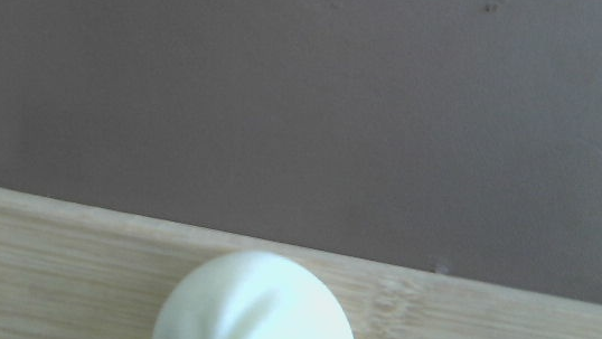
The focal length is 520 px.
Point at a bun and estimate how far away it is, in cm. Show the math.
Position in the image: (255, 309)
Edge pixels: (162, 307), (341, 307)
Span in the image = 341 - 162 = 179 px
Actual span ≈ 5.2 cm
Distance = focal length · actual span / span in the image = 520 · 5.2 / 179 = 15.1 cm
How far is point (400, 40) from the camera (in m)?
0.19
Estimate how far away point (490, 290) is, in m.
0.17
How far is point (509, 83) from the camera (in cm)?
18.6
